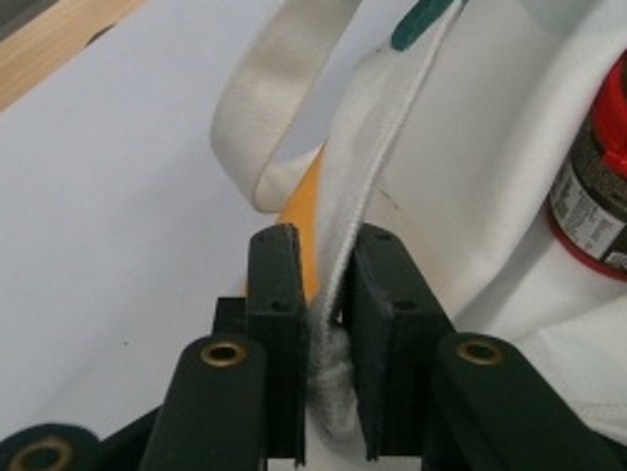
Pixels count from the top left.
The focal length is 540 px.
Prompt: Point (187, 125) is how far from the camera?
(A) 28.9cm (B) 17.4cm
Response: (A)

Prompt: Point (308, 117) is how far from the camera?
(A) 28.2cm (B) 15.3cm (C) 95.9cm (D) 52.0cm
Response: (A)

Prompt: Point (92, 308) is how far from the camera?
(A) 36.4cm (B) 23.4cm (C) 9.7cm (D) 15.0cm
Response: (B)

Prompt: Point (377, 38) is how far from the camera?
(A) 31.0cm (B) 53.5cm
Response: (A)

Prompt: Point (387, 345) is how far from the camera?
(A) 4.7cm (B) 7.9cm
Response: (B)

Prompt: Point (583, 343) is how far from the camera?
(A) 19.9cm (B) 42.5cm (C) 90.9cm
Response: (A)

